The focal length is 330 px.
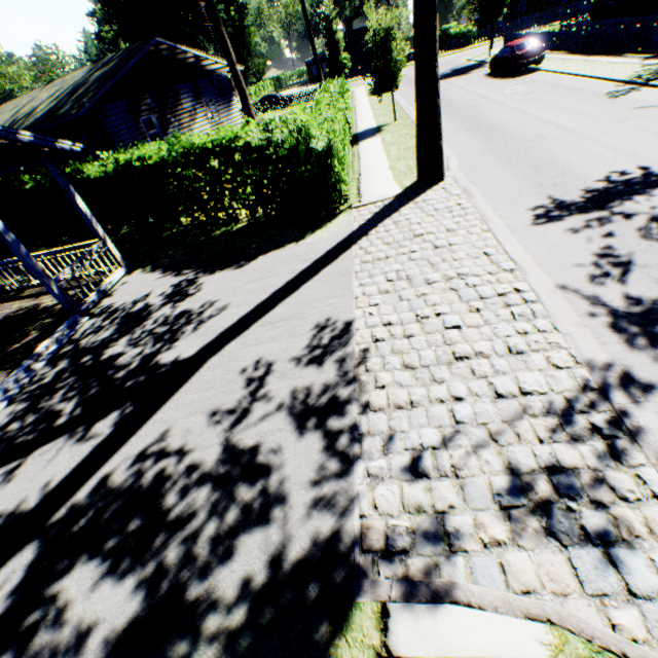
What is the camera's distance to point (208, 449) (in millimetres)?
4902

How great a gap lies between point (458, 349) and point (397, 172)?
935 centimetres

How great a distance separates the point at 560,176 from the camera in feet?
29.8

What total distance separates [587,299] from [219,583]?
6.60 meters

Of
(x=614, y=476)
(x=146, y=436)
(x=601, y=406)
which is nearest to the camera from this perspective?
(x=614, y=476)

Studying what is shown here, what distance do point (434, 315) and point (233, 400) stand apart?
3807mm

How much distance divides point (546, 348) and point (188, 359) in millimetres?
6332

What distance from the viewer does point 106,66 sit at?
1862 centimetres

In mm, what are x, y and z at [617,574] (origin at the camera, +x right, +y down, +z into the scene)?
(2530, 2152, 2887)

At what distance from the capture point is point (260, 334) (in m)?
6.75

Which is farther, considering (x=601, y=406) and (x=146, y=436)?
(x=146, y=436)

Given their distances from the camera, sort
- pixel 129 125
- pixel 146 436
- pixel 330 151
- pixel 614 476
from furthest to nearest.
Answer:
pixel 129 125
pixel 330 151
pixel 146 436
pixel 614 476

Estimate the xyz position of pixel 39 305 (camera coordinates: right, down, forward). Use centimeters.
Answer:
(-902, -72, 1026)

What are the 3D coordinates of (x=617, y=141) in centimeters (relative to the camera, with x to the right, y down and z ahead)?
(879, -572, 1002)

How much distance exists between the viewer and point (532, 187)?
29.4ft

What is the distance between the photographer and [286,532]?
12.5 ft

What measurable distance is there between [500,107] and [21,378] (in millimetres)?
21714

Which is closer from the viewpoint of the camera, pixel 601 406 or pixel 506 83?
pixel 601 406

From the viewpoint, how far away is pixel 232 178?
10.6 metres

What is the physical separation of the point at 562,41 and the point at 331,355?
3326 cm

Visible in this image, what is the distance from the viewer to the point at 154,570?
12.5 ft

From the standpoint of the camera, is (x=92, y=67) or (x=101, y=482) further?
(x=92, y=67)

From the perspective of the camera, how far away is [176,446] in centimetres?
508
